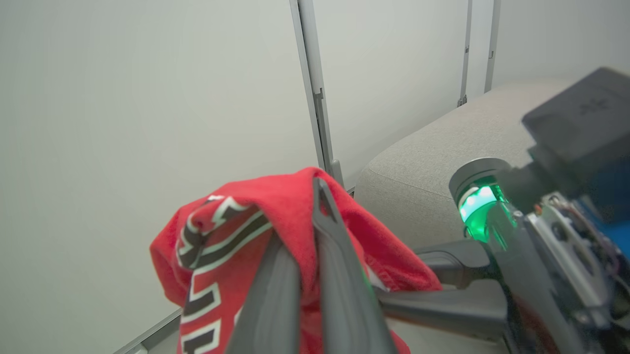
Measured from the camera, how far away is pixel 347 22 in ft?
2.437

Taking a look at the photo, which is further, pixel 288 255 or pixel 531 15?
pixel 531 15

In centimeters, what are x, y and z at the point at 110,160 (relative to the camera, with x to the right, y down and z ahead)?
(-40.1, -1.9, 45.9)

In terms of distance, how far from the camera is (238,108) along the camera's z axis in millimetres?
601

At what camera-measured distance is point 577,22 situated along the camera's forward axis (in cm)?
88.1

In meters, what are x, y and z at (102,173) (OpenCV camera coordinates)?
(-0.415, 0.007, 0.455)

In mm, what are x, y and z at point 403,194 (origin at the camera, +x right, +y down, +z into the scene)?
(184, 52, 502)

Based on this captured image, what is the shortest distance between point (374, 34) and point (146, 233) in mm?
902

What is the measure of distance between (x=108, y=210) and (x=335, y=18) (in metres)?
0.760

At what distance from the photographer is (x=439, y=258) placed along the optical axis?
0.124m

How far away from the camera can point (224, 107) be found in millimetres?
577

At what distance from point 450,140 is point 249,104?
50.3 centimetres

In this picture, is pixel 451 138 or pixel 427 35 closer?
pixel 451 138

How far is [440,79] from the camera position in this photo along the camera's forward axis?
1.204m

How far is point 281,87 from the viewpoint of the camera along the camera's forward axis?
0.665 metres

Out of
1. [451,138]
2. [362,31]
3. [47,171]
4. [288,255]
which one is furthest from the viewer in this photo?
[362,31]

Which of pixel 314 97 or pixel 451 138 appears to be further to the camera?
pixel 314 97

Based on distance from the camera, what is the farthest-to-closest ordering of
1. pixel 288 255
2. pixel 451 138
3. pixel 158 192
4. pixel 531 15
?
pixel 531 15, pixel 451 138, pixel 158 192, pixel 288 255

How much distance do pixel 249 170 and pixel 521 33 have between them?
133.2cm

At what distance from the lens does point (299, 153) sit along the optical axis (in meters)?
0.768

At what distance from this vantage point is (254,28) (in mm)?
575

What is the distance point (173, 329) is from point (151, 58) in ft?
2.273

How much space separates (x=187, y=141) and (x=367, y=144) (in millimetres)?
663
